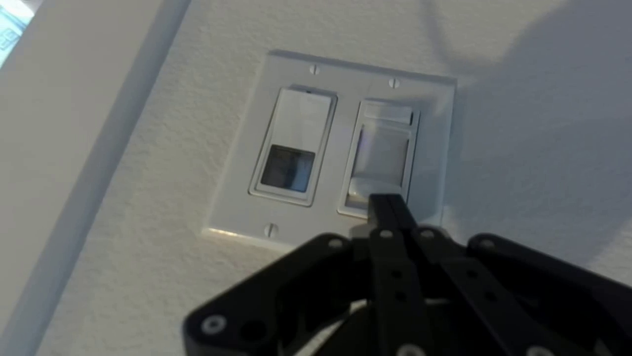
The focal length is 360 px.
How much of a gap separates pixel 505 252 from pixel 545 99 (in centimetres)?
13.4

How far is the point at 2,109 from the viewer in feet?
0.636

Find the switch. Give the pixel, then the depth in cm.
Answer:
[375, 155], 18.7 cm

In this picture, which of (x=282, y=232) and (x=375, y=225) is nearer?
(x=375, y=225)

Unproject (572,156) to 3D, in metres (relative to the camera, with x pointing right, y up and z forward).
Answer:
(0.135, 0.012, 0.194)

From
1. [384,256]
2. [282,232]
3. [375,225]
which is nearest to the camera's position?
[384,256]

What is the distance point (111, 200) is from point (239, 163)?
69mm

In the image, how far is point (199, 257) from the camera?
177mm

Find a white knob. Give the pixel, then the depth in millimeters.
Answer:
(368, 188), 179 millimeters

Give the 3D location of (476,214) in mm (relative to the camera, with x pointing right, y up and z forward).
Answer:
(80, -18, 183)

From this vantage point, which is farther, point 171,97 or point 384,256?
point 171,97

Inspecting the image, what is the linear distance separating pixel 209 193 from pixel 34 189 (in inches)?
3.28

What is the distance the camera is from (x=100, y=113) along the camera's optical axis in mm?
193

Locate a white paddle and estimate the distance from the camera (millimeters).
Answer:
(302, 118), 195 millimeters

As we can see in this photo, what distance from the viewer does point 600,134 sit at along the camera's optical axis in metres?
0.198

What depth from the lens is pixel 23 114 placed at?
19.3cm

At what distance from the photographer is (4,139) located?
188mm

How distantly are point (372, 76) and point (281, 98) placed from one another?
2.09 inches

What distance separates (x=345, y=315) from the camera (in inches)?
4.76

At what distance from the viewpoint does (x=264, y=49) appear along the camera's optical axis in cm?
22.1
